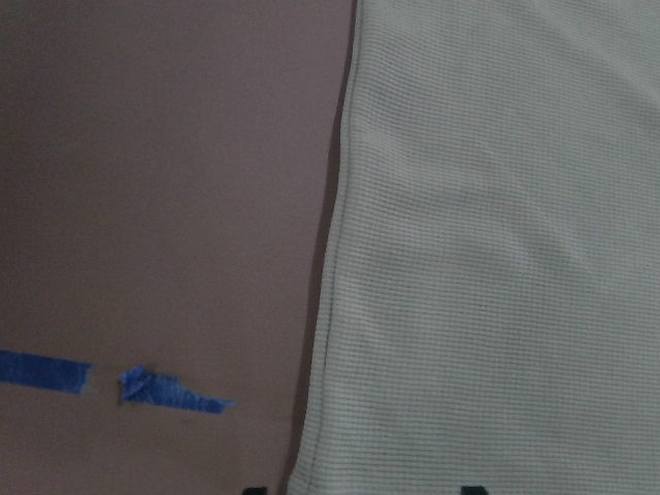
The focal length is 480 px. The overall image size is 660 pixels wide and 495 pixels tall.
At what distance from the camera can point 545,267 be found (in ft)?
0.67

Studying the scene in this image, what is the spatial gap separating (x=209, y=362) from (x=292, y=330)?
31 mm

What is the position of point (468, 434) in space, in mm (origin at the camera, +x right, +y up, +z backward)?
(53, -71, -184)

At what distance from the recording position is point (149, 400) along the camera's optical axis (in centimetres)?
16.3

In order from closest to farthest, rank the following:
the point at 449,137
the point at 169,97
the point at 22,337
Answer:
the point at 22,337 < the point at 169,97 < the point at 449,137

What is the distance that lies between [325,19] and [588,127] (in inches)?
5.06

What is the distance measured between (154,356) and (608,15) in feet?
0.84

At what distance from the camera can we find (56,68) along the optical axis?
17.4 centimetres

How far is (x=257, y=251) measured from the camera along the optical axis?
179mm

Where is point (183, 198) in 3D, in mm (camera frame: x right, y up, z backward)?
(-54, 19, -176)

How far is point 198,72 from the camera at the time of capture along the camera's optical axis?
0.608 ft

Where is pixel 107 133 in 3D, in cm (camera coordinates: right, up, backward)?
(-8.1, 4.2, -17.4)

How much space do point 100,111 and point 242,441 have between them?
0.13m

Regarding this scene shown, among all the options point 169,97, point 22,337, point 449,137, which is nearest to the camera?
point 22,337

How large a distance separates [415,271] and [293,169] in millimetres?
63

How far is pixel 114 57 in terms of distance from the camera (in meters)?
0.18

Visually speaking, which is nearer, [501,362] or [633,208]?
[501,362]

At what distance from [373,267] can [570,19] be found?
0.16 metres

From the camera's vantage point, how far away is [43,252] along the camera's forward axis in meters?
0.16

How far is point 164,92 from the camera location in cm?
18.1

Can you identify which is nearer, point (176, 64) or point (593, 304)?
point (176, 64)

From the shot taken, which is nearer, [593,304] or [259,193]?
[259,193]

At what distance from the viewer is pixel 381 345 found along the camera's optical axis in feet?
0.60
